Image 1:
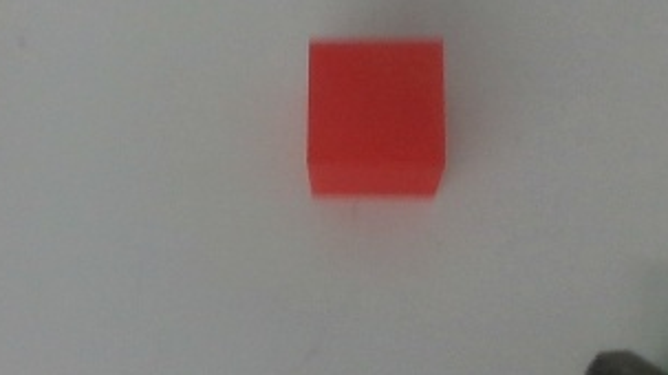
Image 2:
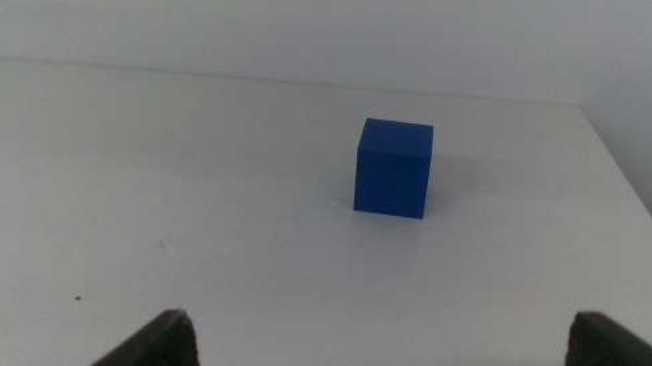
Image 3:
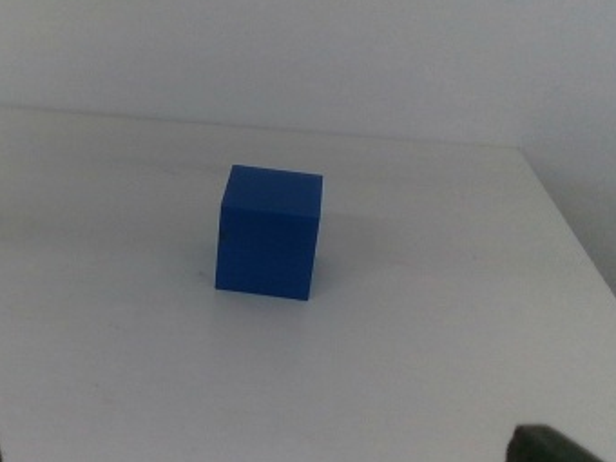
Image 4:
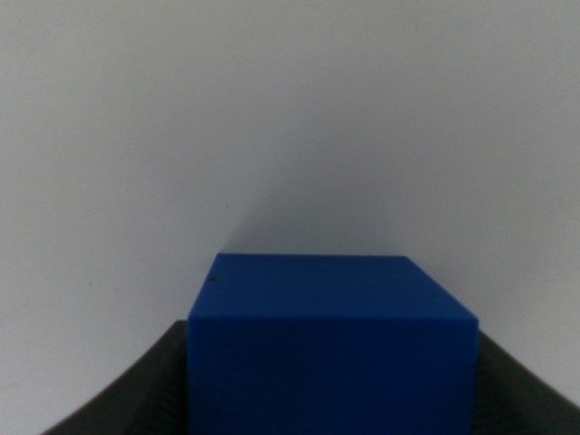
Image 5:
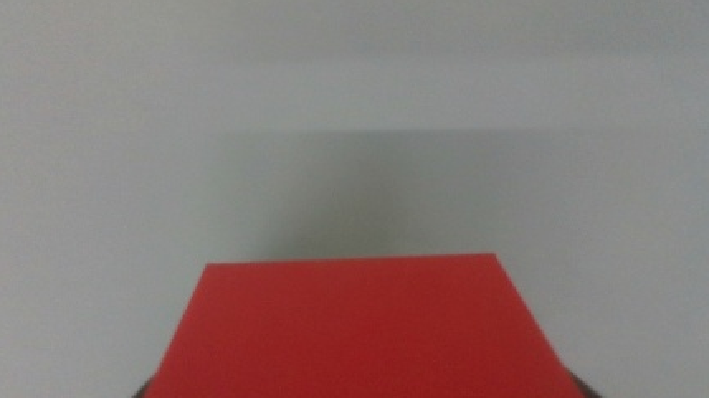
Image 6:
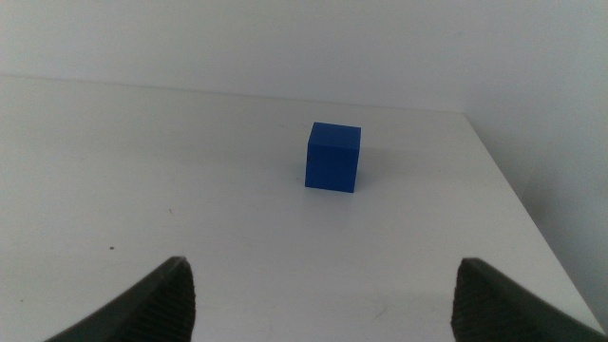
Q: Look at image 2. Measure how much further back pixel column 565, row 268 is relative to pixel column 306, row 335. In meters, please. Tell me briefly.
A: Around 0.061 m, I think.
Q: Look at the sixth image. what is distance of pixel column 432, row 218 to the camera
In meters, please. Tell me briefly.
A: Its depth is about 0.407 m.
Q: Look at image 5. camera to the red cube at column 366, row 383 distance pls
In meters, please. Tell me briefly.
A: 0.091 m from the camera.
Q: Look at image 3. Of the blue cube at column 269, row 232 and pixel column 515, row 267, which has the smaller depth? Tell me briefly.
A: Should be the blue cube at column 269, row 232.
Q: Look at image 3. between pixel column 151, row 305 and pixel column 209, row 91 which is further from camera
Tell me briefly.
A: That's pixel column 209, row 91.
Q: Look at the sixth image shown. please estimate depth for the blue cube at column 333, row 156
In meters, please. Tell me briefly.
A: Close to 0.421 m.
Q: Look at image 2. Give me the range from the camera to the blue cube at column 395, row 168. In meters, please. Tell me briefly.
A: 0.419 m, roughly.
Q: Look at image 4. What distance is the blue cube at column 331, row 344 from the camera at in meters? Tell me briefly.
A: The depth is 0.098 m.
